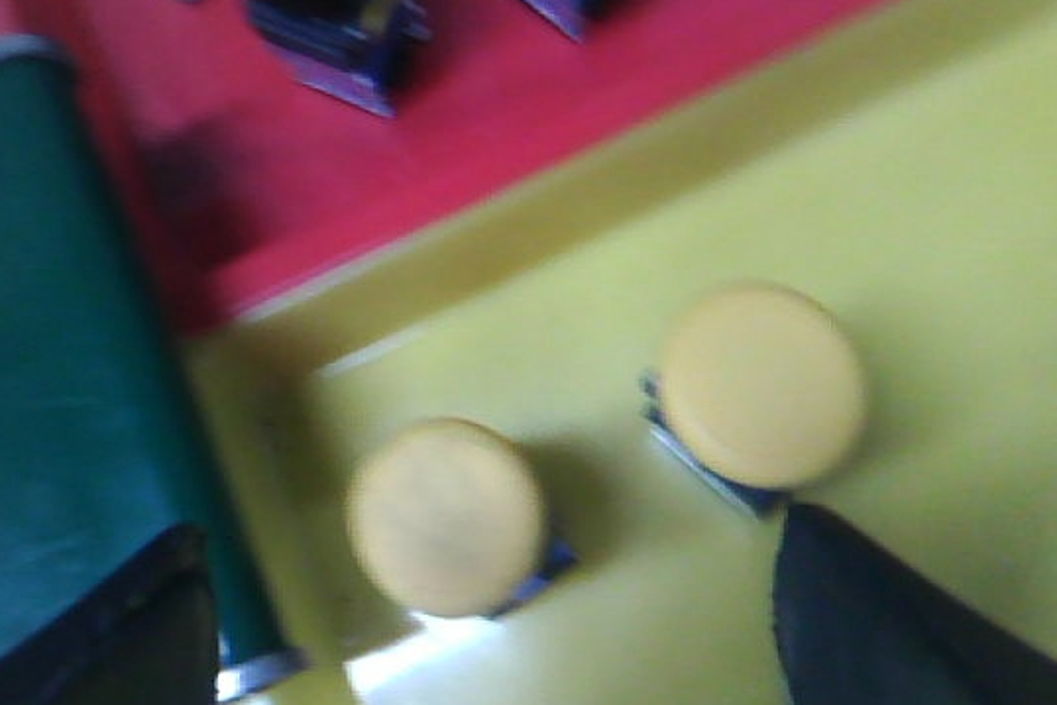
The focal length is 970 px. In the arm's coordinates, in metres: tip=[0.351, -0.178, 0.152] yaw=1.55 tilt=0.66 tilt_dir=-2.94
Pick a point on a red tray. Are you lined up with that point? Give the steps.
Red tray: pixel (262, 181)
Spot straight below the gripper: (599, 595)
Offset right in the image ≈ -0.096 m
Offset up in the image ≈ 0.122 m
Image right, in the arm's axes = (cos(yaw), sin(yaw)) = (cos(1.55), sin(1.55)) = (0.021, 1.000)
Image up, in the arm's axes = (-sin(yaw), cos(yaw)) = (-1.000, 0.021)
Move = offset right · image right + offset up · image up = -0.096 · (0.021, 1.000) + 0.122 · (-1.000, 0.021) = (-0.124, -0.093) m
Target = tip + move = (0.351, -0.178) + (-0.124, -0.093) = (0.227, -0.271) m
Distance to move = √((-0.124)² + (-0.093)²) = 0.155 m
Lined up (within 0.02 m)? 0.155 ≥ 0.02, so no
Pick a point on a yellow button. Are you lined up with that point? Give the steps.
Yellow button: pixel (445, 505)
Spot straight below the gripper: (599, 595)
Offset right in the image ≈ -0.023 m
Offset up in the image ≈ 0.017 m
Image right, in the arm's axes = (cos(yaw), sin(yaw)) = (cos(1.55), sin(1.55)) = (0.021, 1.000)
Image up, in the arm's axes = (-sin(yaw), cos(yaw)) = (-1.000, 0.021)
Move = offset right · image right + offset up · image up = -0.023 · (0.021, 1.000) + 0.017 · (-1.000, 0.021) = (-0.017, -0.023) m
Target = tip + move = (0.351, -0.178) + (-0.017, -0.023) = (0.334, -0.201) m
Distance to move = √((-0.017)² + (-0.023)²) = 0.029 m
Lined up (within 0.02 m)? 0.029 ≥ 0.02, so no
